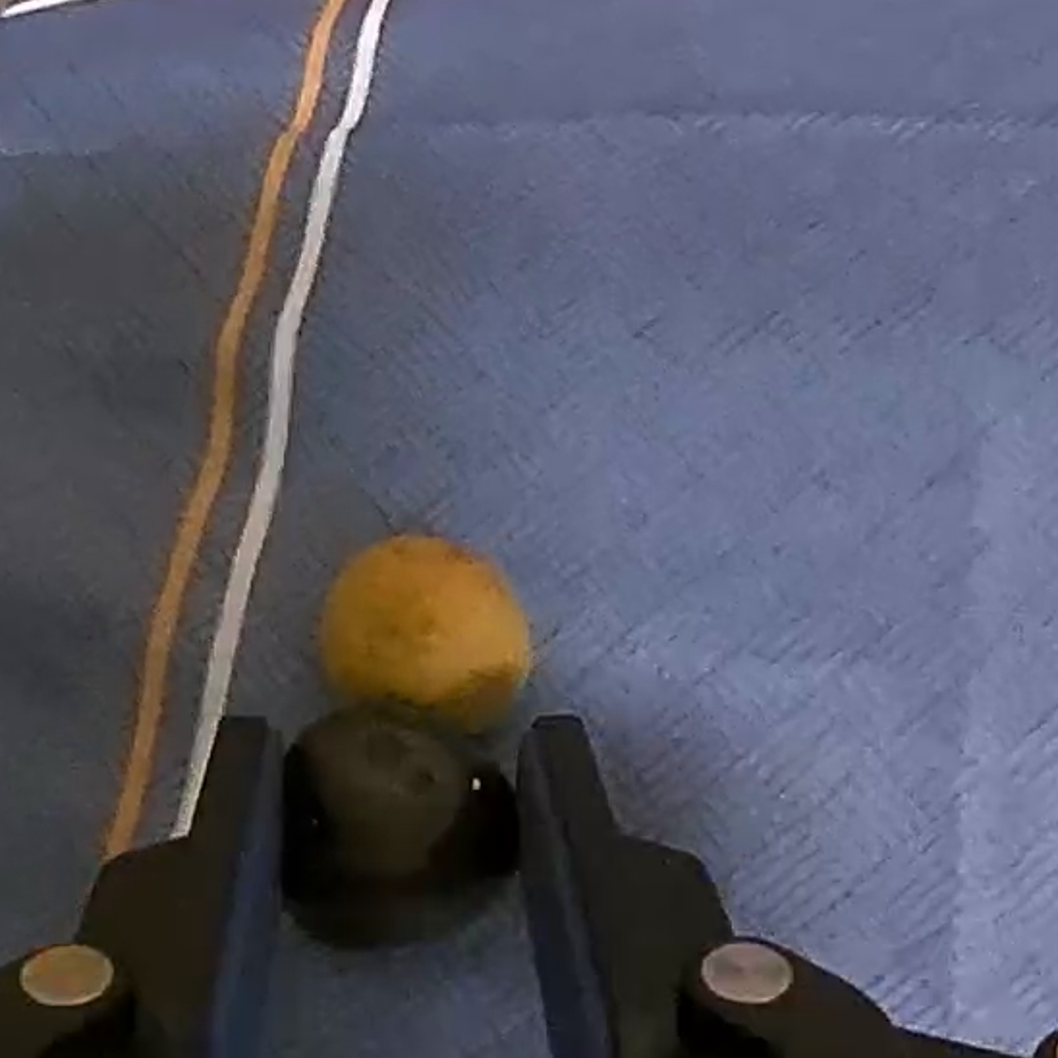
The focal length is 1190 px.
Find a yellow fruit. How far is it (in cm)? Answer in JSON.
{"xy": [417, 624], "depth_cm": 13.8}
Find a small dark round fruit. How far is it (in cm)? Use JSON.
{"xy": [396, 815], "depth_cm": 11.5}
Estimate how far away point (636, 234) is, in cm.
17.7
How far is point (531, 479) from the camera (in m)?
0.16
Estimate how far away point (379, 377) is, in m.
0.18
